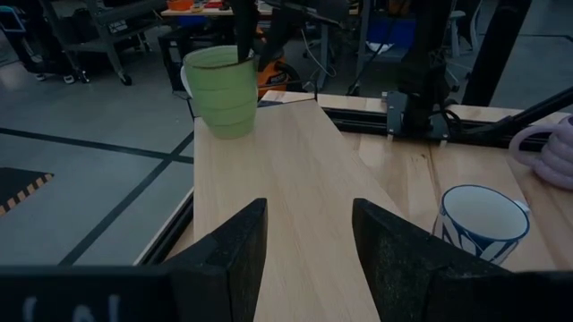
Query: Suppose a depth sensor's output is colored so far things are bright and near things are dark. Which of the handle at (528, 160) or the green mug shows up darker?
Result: the green mug
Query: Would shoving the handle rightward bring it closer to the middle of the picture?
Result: no
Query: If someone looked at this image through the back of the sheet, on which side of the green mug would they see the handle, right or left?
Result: left
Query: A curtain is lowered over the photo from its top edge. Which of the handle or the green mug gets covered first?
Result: the green mug
